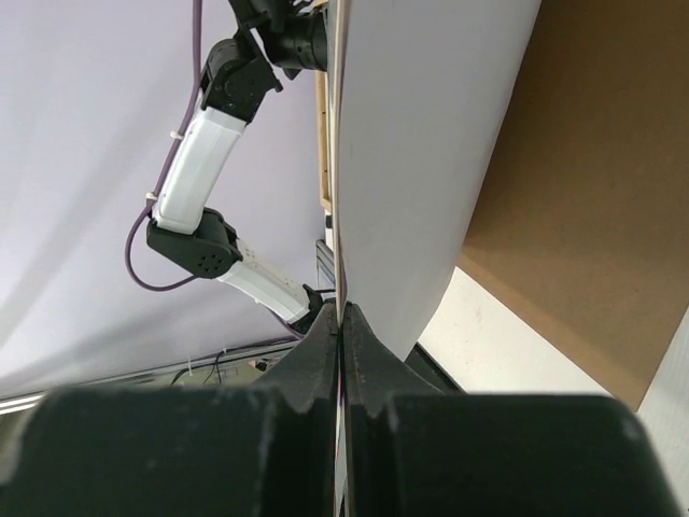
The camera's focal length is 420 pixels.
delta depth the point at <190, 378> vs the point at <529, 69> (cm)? 76 cm
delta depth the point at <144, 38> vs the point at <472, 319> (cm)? 32 cm
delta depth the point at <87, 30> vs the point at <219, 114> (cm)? 31 cm
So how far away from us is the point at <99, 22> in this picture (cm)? 78 cm
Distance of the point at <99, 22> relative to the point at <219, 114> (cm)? 56 cm
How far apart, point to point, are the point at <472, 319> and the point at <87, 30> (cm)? 89 cm
